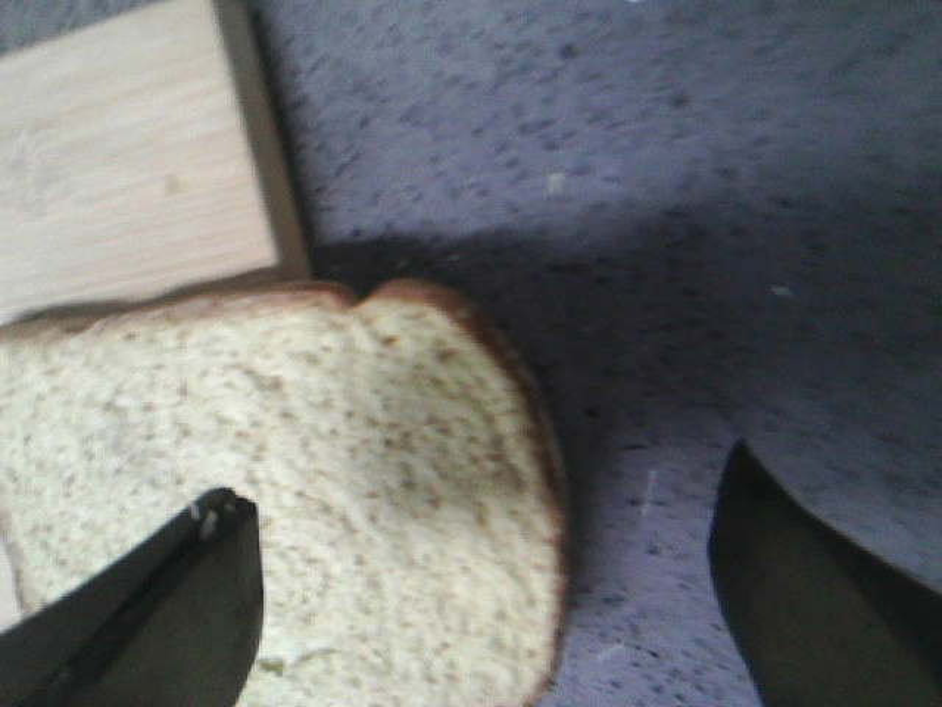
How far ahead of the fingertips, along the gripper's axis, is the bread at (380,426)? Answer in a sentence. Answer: Along the gripper's pointing direction, the bread at (380,426) lies ahead of the fingertips by 4.3 cm.
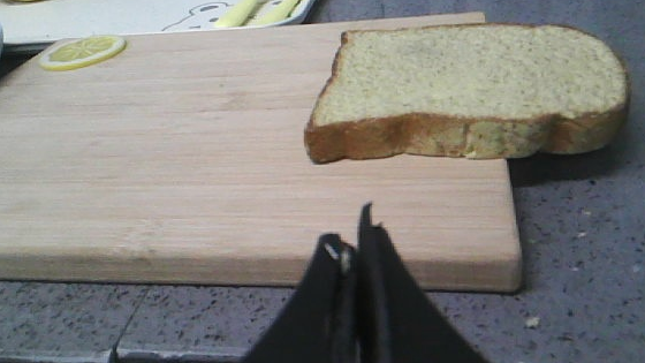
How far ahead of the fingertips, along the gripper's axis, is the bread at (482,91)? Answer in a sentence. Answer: Along the gripper's pointing direction, the bread at (482,91) lies ahead of the fingertips by 15.2 cm.
